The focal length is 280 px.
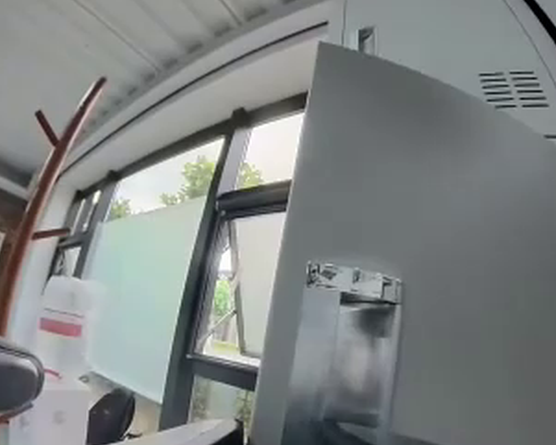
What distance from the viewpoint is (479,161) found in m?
0.142

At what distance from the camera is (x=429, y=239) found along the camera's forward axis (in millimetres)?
122

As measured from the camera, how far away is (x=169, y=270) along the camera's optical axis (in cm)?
170.6

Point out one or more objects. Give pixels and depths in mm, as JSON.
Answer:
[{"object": "metal handle plate", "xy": [348, 346], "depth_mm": 104}, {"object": "door", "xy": [459, 290], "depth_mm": 113}]

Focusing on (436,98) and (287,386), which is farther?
(436,98)

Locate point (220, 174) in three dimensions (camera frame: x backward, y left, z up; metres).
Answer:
(-1.640, 0.331, 0.284)

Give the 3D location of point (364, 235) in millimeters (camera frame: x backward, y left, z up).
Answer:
(-122, -39, -5)

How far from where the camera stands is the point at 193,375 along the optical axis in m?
1.262

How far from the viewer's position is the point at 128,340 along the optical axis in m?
1.658

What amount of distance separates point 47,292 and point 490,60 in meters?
1.615

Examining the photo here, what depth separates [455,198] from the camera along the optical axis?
131mm

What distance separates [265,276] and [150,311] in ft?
2.819

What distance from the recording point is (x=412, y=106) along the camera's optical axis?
14.9 centimetres

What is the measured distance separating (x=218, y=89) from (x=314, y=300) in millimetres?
1919

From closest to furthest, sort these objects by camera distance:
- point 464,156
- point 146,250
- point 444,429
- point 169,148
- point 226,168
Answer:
1. point 444,429
2. point 464,156
3. point 226,168
4. point 146,250
5. point 169,148

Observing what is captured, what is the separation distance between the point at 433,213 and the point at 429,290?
0.038 meters

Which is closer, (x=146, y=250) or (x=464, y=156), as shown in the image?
(x=464, y=156)

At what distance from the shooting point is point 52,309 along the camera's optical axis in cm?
101.0
